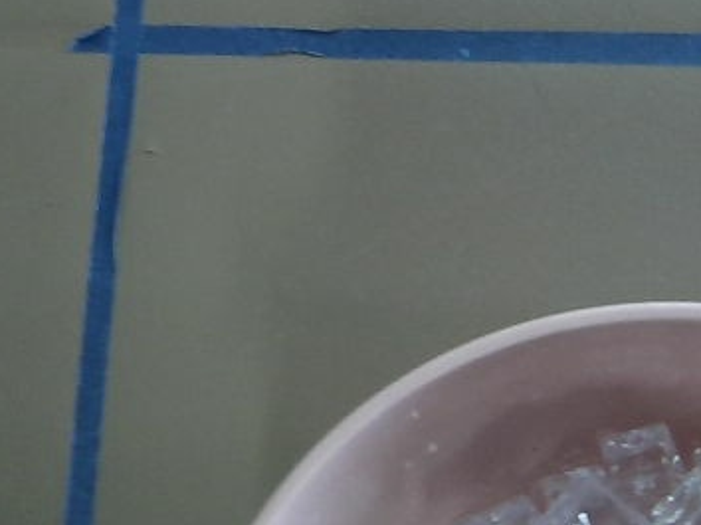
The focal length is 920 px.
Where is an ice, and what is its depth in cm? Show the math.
Pixel: (638, 458)
Edge pixels: (630, 430), (656, 501)
Apparent size = √((656 - 630)² + (501 - 430)²) = 76 px
Real size ≈ 2.0 cm
Distance from the camera = focal length × real size / apparent size = 920 × 2.0 / 76 = 24.2 cm
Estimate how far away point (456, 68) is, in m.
0.292
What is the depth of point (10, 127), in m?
0.315
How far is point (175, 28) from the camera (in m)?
0.308
